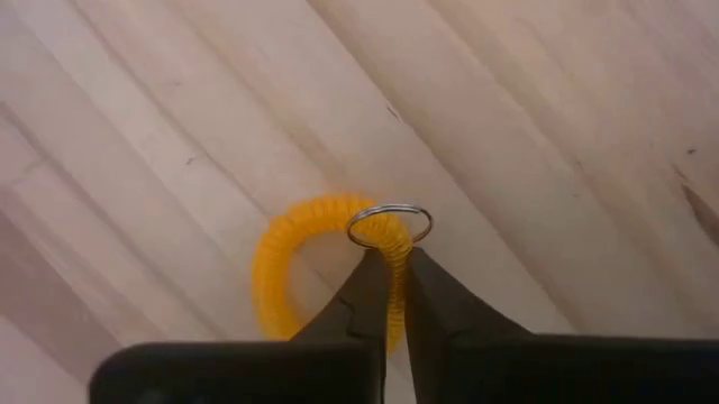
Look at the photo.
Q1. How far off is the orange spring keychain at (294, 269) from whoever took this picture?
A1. 11.7 centimetres.

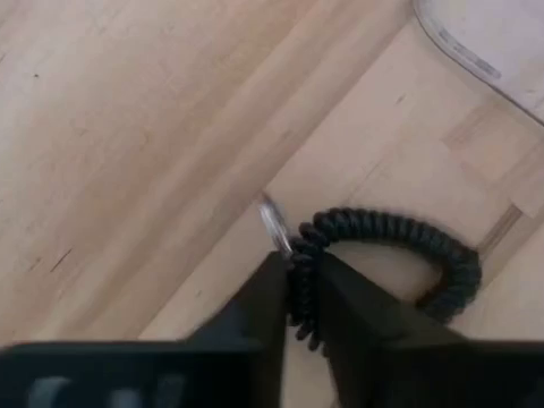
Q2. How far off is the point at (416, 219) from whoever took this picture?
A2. 10.7 centimetres.

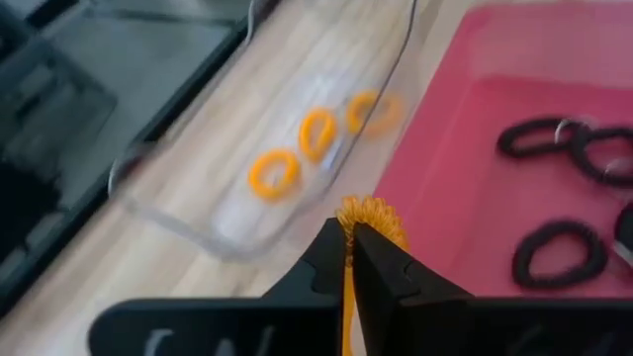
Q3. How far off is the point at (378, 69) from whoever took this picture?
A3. 36.8 centimetres.

